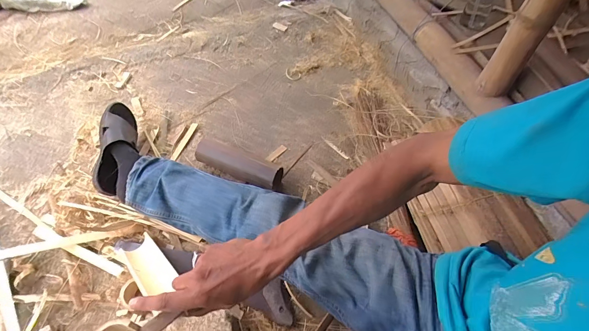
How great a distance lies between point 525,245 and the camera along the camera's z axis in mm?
613

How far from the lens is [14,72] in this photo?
1.12 meters

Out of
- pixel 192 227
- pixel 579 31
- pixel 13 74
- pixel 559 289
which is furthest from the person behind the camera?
pixel 13 74

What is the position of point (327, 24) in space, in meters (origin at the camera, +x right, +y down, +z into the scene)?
(0.130, -0.558, 1.223)

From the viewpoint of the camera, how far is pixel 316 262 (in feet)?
1.73

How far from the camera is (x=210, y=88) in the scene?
3.454 feet

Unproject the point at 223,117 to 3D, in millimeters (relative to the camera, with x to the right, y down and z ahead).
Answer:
(-227, -154, 983)

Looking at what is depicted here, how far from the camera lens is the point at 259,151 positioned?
89.8 cm

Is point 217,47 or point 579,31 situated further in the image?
point 217,47

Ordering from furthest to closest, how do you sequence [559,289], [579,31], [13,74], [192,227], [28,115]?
[13,74] → [28,115] → [579,31] → [192,227] → [559,289]

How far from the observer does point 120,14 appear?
54.87 inches

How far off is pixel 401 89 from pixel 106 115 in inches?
34.37

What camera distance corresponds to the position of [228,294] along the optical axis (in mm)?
374

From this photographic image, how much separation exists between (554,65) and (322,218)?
0.76 meters

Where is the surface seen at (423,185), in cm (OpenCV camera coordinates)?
(15.7, 2.5, 37.6)

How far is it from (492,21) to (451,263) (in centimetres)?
81.1

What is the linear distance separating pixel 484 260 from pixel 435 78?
599mm

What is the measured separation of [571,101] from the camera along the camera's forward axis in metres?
0.24

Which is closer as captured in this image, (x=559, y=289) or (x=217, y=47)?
(x=559, y=289)

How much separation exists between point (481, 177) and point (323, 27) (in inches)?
42.62

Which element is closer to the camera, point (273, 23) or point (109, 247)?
point (109, 247)

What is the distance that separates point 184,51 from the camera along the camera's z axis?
1.15 m

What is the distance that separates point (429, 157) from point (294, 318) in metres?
0.47
